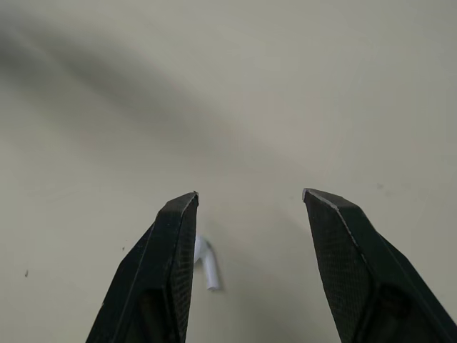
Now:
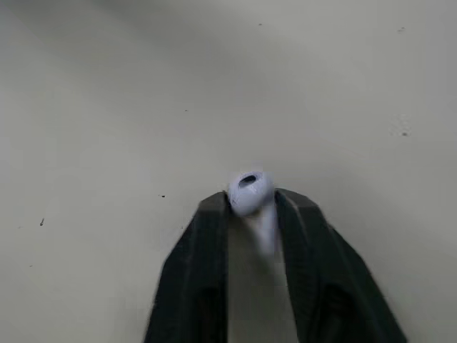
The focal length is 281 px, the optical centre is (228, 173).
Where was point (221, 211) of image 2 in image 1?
on the gripper
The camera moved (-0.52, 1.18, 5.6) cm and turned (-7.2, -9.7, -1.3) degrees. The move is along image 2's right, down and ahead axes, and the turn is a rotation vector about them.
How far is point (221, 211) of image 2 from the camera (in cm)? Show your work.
In image 1: it moves with the camera, so can't triangulate
Depth ≈ 7.8 cm
